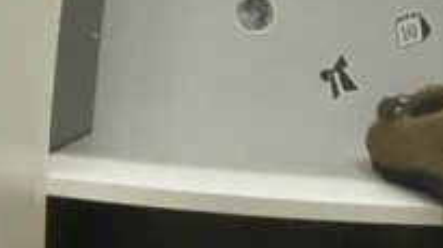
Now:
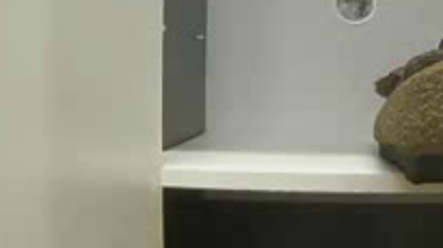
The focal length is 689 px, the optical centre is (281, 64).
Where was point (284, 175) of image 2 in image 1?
[171, 191]
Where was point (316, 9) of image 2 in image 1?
[215, 16]
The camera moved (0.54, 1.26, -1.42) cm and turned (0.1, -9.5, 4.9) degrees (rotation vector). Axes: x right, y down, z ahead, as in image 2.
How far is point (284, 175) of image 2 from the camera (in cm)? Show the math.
Same point in image 1: (171, 191)
Lens distortion: too large to triangulate
Depth: about 45.5 cm
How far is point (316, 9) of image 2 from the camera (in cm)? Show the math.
Same point in image 1: (215, 16)
Lens distortion: too large to triangulate
Depth: about 74.1 cm
